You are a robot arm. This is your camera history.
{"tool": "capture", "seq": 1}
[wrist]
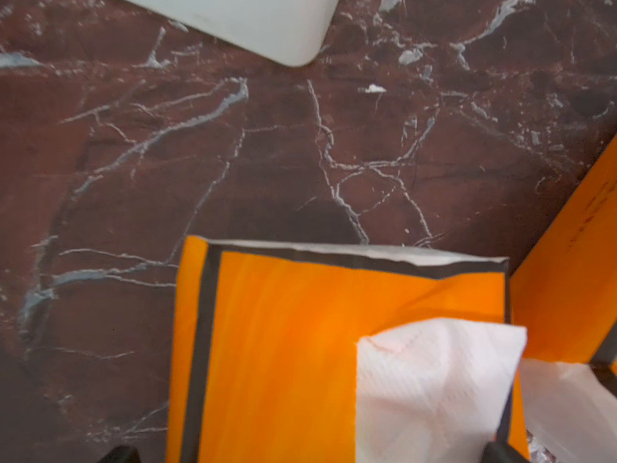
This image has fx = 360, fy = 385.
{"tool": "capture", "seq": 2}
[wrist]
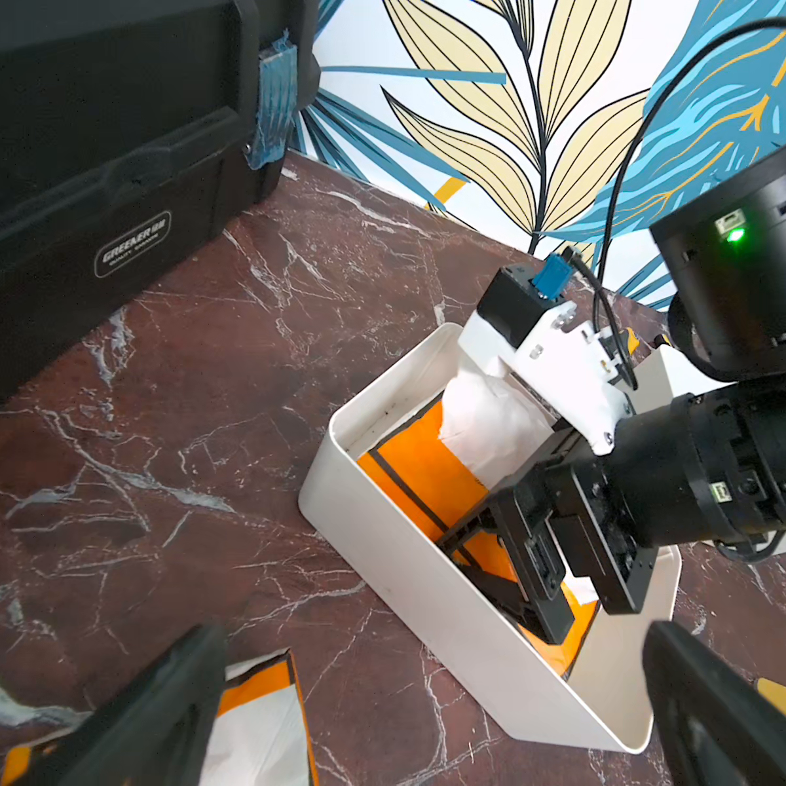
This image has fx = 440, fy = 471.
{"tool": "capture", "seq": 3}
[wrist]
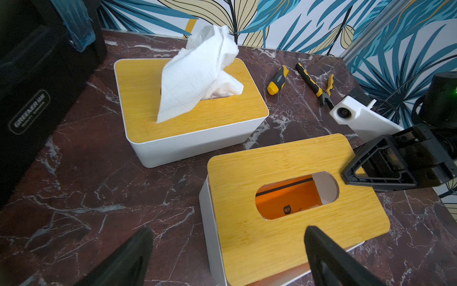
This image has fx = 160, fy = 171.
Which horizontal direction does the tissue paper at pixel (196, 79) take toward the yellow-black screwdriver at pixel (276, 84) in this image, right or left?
Right.

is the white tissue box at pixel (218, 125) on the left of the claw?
Yep.

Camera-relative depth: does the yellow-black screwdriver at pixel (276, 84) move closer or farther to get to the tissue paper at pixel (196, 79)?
Closer.

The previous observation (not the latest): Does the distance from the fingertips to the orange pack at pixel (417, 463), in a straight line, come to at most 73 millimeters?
Nope.

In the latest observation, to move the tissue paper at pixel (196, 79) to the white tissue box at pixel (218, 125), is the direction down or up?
Down.

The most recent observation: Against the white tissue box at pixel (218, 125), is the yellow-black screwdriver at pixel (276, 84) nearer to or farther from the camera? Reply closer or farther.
Farther.

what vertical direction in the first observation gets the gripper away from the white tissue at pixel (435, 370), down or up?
Down.

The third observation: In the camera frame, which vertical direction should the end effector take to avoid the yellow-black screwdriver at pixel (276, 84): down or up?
Down.

